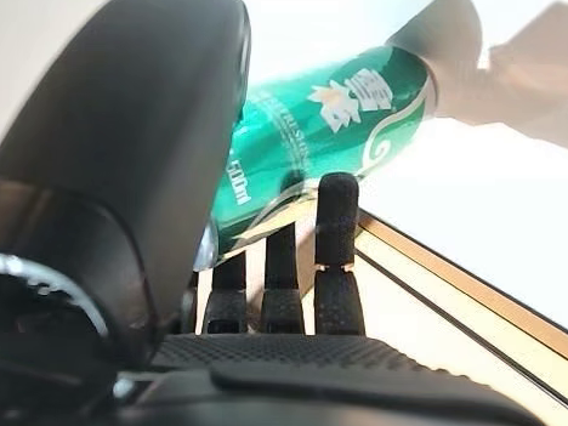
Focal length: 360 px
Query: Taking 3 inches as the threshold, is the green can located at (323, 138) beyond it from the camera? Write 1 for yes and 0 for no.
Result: 1
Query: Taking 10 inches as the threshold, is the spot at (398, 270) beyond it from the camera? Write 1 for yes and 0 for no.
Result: 1
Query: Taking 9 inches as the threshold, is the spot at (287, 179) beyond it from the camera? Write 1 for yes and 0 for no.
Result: 0
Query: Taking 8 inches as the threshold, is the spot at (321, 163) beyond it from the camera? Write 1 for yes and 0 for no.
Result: 0
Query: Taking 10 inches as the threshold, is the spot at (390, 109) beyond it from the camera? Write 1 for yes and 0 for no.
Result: 0
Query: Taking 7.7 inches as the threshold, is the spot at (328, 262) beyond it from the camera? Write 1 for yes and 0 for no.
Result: 0
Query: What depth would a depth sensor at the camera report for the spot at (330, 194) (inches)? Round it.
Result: around 6 inches
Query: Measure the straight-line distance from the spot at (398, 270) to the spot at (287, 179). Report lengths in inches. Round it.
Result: around 20 inches
